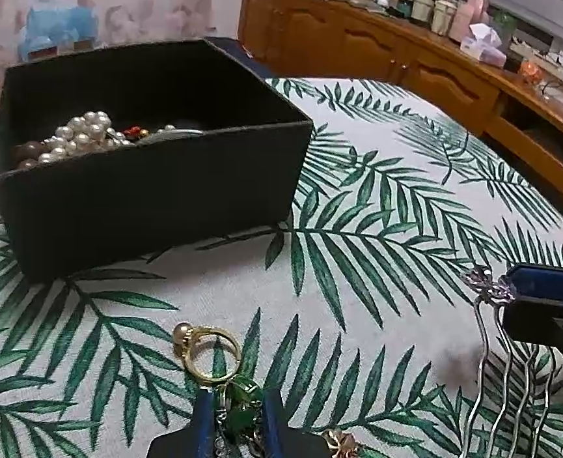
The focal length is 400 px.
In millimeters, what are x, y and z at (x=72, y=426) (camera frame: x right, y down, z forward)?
(-68, 62, 106)

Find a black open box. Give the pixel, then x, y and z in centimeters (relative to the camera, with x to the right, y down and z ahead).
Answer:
(142, 171), at (-4.9, -2.2, 13.7)

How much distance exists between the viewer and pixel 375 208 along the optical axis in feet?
0.76

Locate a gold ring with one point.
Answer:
[211,351]

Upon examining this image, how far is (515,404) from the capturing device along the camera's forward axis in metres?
0.15

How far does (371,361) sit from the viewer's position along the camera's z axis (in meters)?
0.15

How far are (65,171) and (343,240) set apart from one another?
13.5 centimetres

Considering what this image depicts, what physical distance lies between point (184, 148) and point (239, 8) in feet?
7.46

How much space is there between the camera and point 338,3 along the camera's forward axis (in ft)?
4.91

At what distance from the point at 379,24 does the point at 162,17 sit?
1.10 metres

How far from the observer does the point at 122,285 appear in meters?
0.15

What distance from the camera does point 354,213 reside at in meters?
0.22

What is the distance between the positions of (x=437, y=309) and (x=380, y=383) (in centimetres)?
5.7

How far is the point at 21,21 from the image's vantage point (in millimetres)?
1427

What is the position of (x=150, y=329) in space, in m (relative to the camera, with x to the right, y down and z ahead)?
(-0.049, 0.037, 0.141)

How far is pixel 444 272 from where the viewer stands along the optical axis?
204 mm

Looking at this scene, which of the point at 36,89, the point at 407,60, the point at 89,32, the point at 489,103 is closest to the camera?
the point at 36,89

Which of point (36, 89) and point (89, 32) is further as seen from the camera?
point (89, 32)

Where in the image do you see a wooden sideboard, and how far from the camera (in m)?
(466, 74), 1.135 m

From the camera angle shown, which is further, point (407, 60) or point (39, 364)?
point (407, 60)
